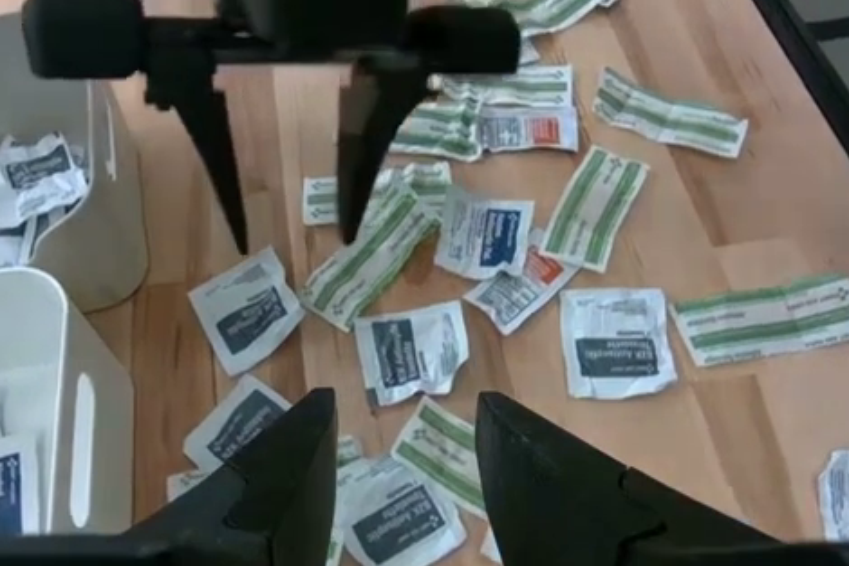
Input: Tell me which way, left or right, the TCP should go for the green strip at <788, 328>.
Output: Right.
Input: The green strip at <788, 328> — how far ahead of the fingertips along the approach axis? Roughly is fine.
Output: 7 in.
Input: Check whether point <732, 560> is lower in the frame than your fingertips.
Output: Yes.
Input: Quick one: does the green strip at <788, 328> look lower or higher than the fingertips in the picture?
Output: Higher.
